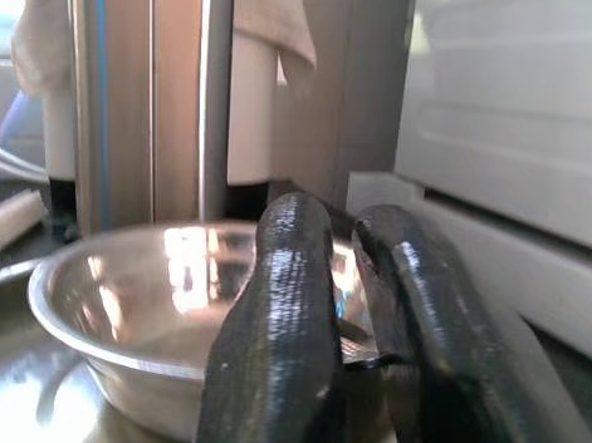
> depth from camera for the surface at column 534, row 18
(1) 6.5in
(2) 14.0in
(2) 14.0in
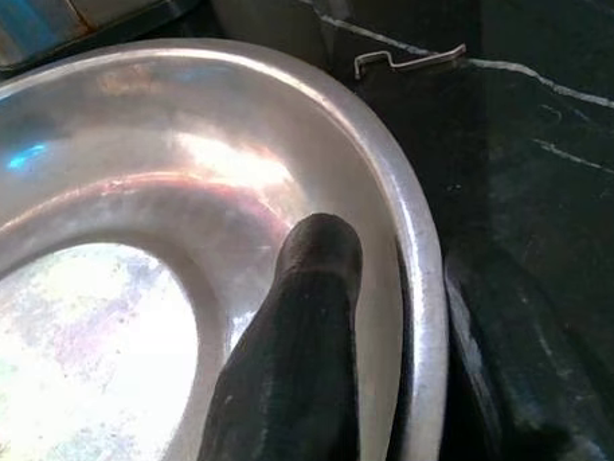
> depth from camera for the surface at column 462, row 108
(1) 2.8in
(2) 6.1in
(2) 6.1in
